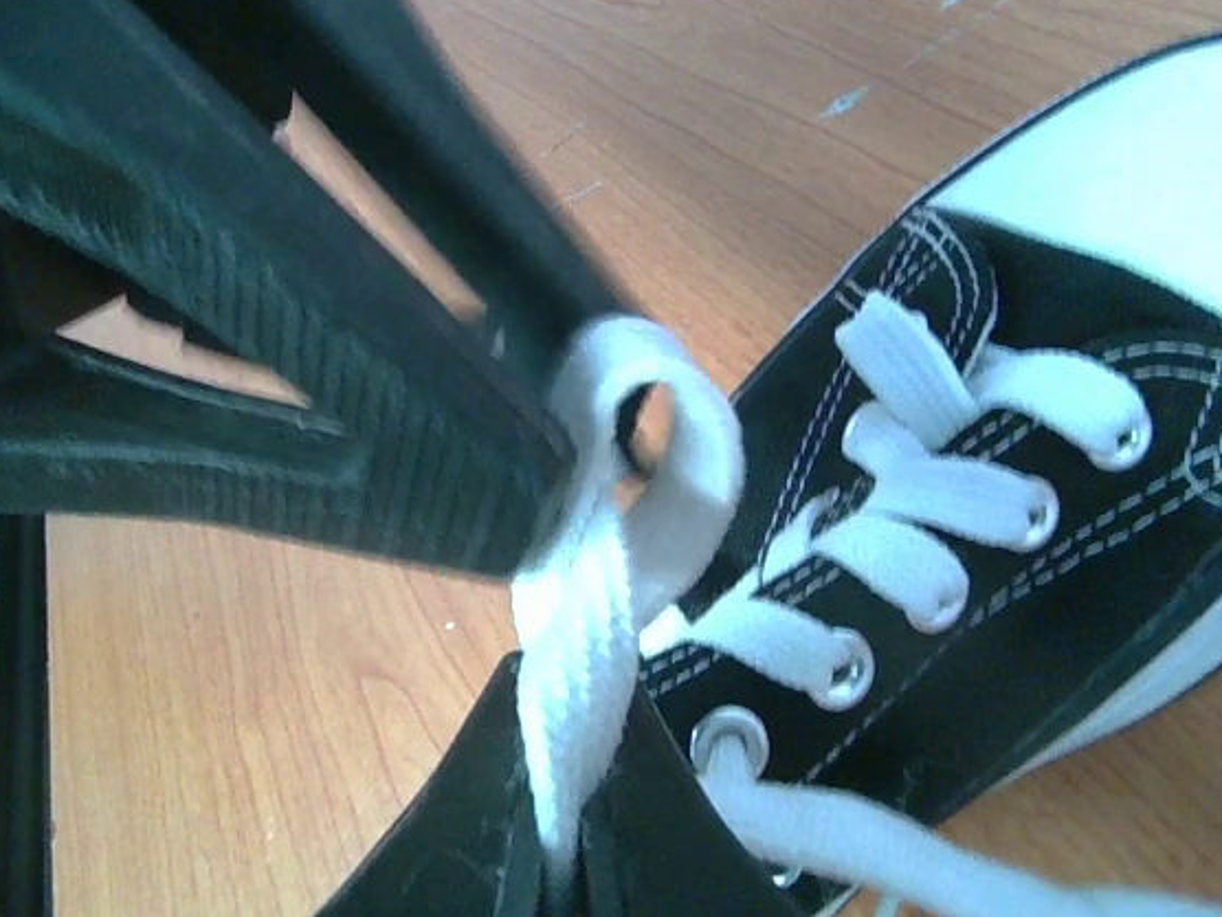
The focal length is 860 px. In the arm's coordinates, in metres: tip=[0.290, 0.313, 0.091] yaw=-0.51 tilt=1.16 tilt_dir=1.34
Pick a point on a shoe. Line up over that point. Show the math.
Shoe: at (983, 561)
Spot straight below the gripper: (561, 695)
Error right in the image ≈ 0.043 m
Error up in the image ≈ 0.019 m
Image right, in the arm's axes = (cos(yaw), sin(yaw)) = (cos(-0.51), sin(-0.51)) = (0.873, -0.488)
Image up, in the arm's axes = (-sin(yaw), cos(yaw)) = (0.488, 0.873)
Move = error right * image right + error up * image up = 0.043 * (0.873, -0.488) + 0.019 * (0.488, 0.873) = (0.047, -0.004) m
Goal = tip + move = (0.290, 0.313) + (0.047, -0.004) = (0.337, 0.309) m
Length of the move = sqrt(0.047^2 + (-0.004)^2) = 0.047 m
Already lined up (within 0.02 m)? 0.047 >= 0.02, so no
